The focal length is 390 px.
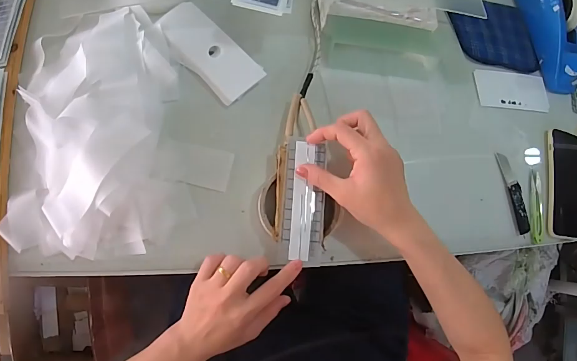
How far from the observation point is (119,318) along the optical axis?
96.5 cm

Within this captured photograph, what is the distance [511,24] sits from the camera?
1.736ft

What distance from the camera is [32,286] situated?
0.884 metres

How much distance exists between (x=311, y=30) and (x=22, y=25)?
408 mm

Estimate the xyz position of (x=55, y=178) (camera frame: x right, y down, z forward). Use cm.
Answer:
(-26.2, -0.7, 37.9)

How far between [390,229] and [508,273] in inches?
29.67

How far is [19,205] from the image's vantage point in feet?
1.243

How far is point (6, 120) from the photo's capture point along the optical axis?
403 mm

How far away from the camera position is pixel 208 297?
366mm

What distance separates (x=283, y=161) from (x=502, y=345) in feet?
1.079

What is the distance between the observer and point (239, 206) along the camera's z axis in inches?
17.06

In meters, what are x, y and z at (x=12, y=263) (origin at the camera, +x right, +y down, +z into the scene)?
(-0.353, 0.100, 0.393)

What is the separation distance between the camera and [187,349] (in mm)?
362

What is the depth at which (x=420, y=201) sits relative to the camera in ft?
1.537

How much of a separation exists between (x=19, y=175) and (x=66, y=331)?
757 millimetres

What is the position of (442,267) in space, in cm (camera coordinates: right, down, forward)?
(16.2, 8.6, 37.2)

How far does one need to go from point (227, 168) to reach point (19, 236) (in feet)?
0.876
